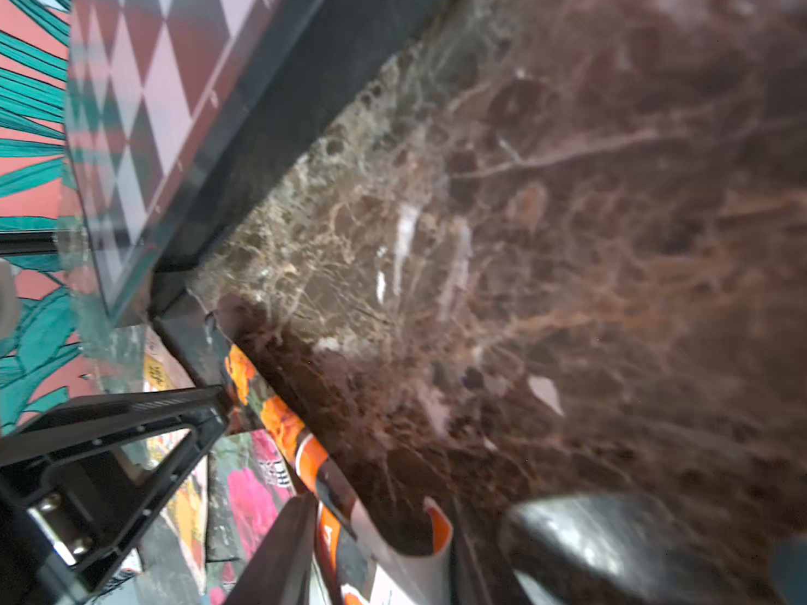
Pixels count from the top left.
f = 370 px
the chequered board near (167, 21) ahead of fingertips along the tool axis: 68 millimetres.
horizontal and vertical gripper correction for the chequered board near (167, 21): Left by 63 millimetres / up by 108 millimetres.
